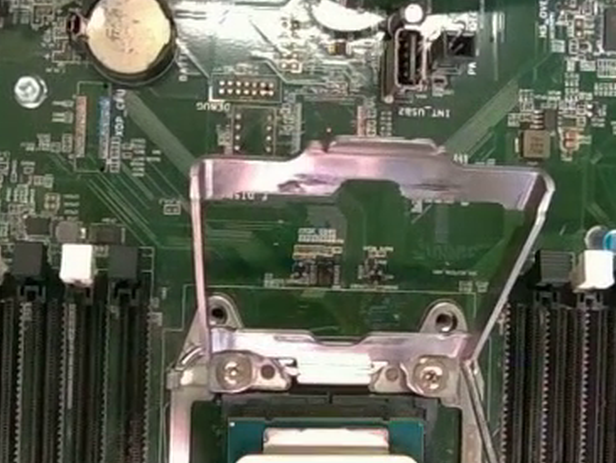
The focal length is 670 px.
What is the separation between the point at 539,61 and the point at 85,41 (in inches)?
4.38

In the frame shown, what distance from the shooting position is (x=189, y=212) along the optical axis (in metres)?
0.162

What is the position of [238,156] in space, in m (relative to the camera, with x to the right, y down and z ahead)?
(-0.017, -0.018, 0.163)

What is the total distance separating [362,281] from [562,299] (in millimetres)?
48

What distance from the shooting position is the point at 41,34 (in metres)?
0.159

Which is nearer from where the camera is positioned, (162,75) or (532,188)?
(532,188)

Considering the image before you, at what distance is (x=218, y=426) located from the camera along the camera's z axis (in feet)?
0.526

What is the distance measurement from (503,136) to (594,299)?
0.045 m

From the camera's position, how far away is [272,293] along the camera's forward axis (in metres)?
0.163

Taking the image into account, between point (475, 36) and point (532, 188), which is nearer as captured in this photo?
point (532, 188)

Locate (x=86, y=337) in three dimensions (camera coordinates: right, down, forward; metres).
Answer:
(-0.052, 0.025, 0.156)

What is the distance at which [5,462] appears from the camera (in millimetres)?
155

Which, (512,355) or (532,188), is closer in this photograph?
(532,188)

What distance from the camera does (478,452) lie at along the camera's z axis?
0.165m

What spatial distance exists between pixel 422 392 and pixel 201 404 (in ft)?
0.173

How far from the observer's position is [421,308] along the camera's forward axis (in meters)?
0.166

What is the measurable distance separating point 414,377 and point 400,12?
85 millimetres

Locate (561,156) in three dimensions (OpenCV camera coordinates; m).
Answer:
(0.063, -0.019, 0.169)

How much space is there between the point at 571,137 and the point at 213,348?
0.337ft

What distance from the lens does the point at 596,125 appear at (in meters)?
0.170

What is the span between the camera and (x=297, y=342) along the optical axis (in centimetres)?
15.5
